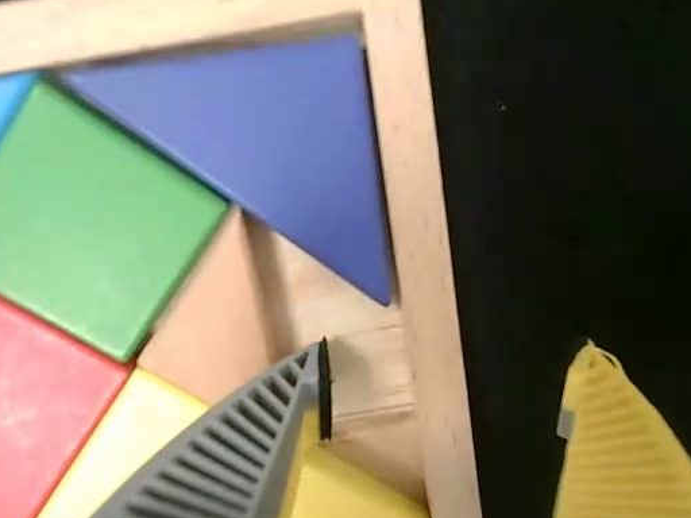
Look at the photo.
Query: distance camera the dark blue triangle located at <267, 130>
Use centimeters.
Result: 10.5 cm.
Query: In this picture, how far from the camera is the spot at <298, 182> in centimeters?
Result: 10.8 cm.
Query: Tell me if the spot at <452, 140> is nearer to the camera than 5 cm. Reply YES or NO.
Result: NO.
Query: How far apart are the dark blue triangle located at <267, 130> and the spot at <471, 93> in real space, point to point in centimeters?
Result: 3.6 cm.
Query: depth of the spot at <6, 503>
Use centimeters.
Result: 11.9 cm.
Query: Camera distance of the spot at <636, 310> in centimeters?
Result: 11.8 cm.
